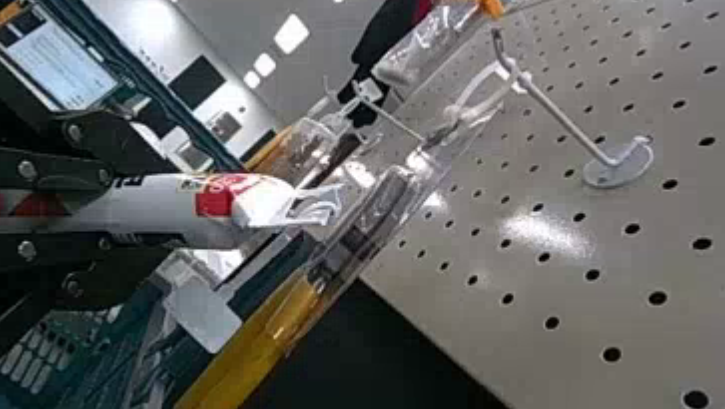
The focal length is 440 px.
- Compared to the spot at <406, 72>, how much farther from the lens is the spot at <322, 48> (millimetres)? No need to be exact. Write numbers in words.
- four thousand forty-seven millimetres
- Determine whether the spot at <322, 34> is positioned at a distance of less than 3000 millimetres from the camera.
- no
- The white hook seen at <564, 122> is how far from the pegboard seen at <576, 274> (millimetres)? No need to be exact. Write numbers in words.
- seventy-six millimetres
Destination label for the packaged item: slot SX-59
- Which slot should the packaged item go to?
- The packaged item should go to slot SX-59.
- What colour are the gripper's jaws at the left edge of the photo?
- The gripper's jaws are black.
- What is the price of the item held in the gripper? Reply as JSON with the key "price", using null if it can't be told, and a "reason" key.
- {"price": null, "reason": "The photo does not show what the held item costs."}
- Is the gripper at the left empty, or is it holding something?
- The gripper is holding something.
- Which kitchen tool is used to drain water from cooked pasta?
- A colander
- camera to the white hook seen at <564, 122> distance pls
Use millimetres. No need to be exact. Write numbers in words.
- two hundred twenty-two millimetres
